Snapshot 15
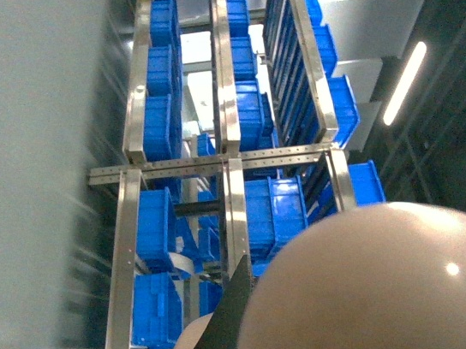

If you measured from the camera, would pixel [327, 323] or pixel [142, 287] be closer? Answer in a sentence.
Checking pixel [327, 323] against pixel [142, 287], the one with less depth is pixel [327, 323].
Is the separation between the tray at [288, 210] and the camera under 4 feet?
no
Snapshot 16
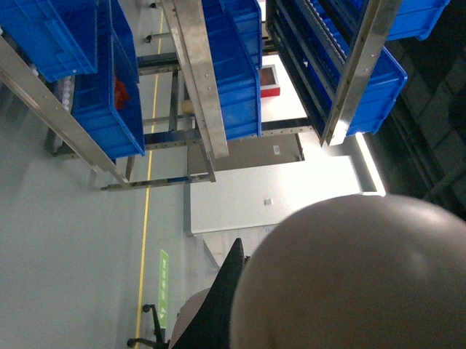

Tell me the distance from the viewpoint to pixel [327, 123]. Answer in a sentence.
The camera's distance to pixel [327, 123] comes out to 4.3 feet.
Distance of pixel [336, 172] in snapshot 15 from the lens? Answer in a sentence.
The camera sees pixel [336, 172] in snapshot 15 at a depth of 5.8 feet.
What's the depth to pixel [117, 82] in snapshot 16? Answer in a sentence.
The camera sees pixel [117, 82] in snapshot 16 at a depth of 4.8 feet.
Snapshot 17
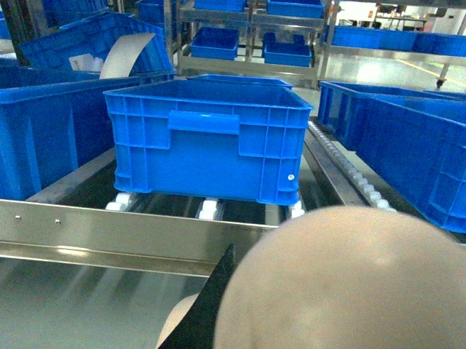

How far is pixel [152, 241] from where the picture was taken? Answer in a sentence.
Along the camera's viewing axis, pixel [152, 241] is 1.4 feet out.
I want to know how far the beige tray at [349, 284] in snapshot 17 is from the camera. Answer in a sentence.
The depth of the beige tray at [349, 284] in snapshot 17 is 0.2 feet.
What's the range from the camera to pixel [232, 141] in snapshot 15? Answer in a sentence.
The depth of pixel [232, 141] in snapshot 15 is 6.2 feet.
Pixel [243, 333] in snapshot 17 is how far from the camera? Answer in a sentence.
In camera coordinates, pixel [243, 333] in snapshot 17 has a depth of 0.2 feet.
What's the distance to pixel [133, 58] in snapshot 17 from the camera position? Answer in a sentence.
The distance from the camera to pixel [133, 58] in snapshot 17 is 2.5 feet.
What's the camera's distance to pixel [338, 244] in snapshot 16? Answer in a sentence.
From where the picture was taken, pixel [338, 244] in snapshot 16 is about 0.2 feet away.
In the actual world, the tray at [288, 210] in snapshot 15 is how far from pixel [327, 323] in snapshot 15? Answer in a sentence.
Between the tray at [288, 210] in snapshot 15 and pixel [327, 323] in snapshot 15, the distance is 5.7 feet.
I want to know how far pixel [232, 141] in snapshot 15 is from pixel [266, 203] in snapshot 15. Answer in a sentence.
In the real scene, pixel [232, 141] in snapshot 15 and pixel [266, 203] in snapshot 15 are separated by 1.3 feet, point to point.
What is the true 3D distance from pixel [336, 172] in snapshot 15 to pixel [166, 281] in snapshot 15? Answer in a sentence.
Going straight from pixel [336, 172] in snapshot 15 to pixel [166, 281] in snapshot 15 covers 3.4 feet.
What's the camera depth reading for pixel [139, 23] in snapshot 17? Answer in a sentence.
Pixel [139, 23] in snapshot 17 has a depth from the camera of 3.0 feet.
